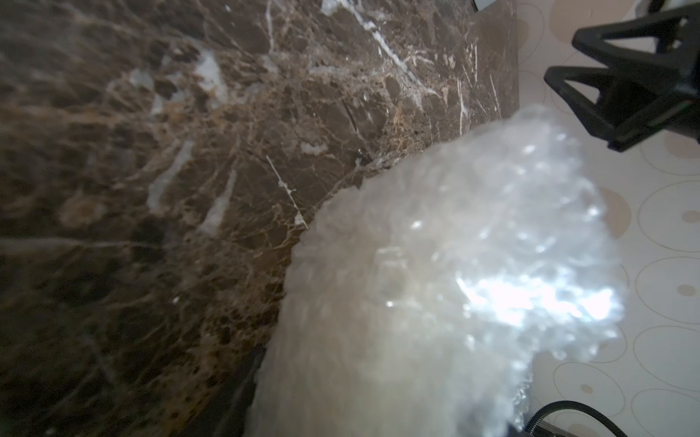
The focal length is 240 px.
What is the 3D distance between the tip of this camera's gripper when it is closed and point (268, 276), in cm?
4.3

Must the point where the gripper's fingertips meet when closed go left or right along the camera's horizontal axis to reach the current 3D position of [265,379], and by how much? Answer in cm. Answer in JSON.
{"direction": "left", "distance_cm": 2.5}

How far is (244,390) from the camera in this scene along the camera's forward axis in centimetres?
7.1

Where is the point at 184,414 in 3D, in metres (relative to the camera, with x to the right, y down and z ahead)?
(-0.053, 0.060, 0.079)

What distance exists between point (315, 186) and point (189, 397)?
0.087 m

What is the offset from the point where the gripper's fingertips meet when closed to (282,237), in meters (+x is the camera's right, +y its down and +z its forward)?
(-0.027, -0.043, 0.009)

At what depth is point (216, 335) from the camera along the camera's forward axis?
86 mm

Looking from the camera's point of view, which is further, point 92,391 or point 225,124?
point 225,124

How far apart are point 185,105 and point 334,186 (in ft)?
0.223

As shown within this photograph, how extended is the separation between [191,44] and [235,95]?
18 millimetres

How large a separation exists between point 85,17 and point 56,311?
7.1 cm

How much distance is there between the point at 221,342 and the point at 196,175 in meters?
0.056

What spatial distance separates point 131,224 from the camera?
70 mm

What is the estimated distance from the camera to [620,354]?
45.8cm

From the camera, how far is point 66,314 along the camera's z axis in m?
0.061

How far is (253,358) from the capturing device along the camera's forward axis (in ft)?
0.279

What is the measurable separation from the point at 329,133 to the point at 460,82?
19.3 cm

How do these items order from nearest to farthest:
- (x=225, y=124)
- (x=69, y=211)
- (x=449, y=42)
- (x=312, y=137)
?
(x=69, y=211) < (x=225, y=124) < (x=312, y=137) < (x=449, y=42)

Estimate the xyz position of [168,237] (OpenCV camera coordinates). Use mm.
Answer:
(-55, 6, 76)

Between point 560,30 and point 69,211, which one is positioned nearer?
point 69,211

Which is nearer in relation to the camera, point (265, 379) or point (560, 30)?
point (265, 379)

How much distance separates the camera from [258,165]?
97mm

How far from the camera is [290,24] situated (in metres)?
0.106

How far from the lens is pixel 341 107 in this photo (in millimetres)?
129

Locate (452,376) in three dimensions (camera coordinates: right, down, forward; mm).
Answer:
(23, 32, 53)

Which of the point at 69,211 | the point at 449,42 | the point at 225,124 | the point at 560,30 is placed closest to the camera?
the point at 69,211

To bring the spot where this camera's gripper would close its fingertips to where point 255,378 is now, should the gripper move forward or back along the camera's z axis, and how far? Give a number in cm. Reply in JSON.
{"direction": "back", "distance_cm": 2.0}
